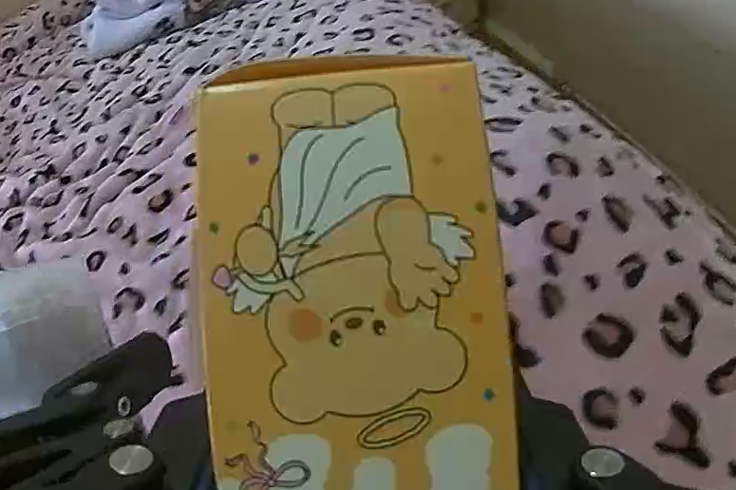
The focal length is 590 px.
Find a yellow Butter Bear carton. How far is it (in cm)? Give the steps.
Pixel: (358, 298)
Edge pixels: (200, 338), (507, 309)
Size in the image = √((507 − 200)² + (338 − 309)²) = 308 px
Actual size ≈ 4.4 cm
Depth = focal length × actual size ÷ size in the image = 590 × 4.4 ÷ 308 = 8.4 cm
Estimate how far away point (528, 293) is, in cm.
40.9
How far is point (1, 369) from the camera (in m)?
0.146
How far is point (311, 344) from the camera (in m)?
0.081
